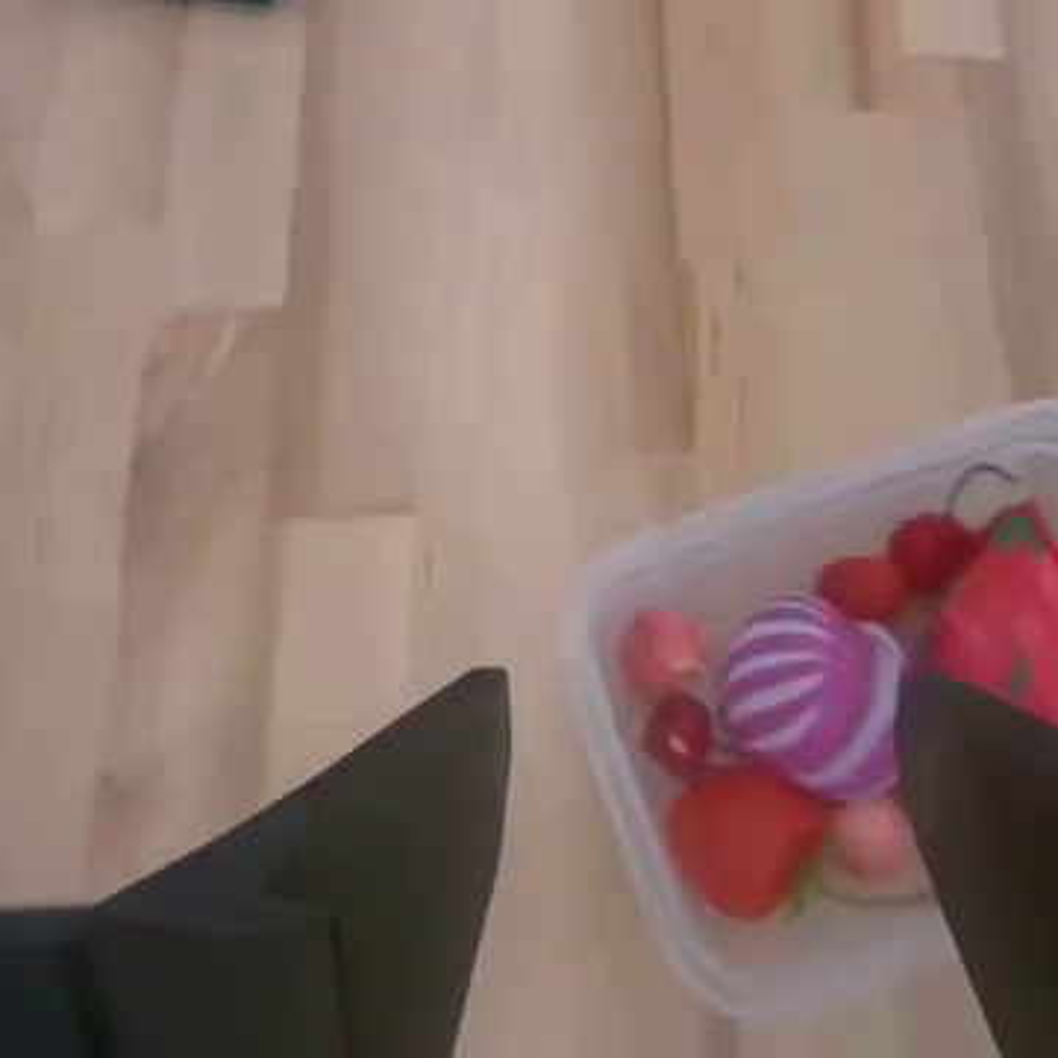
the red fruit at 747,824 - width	4 cm
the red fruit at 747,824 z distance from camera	25 cm
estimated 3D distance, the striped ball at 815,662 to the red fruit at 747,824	5 cm
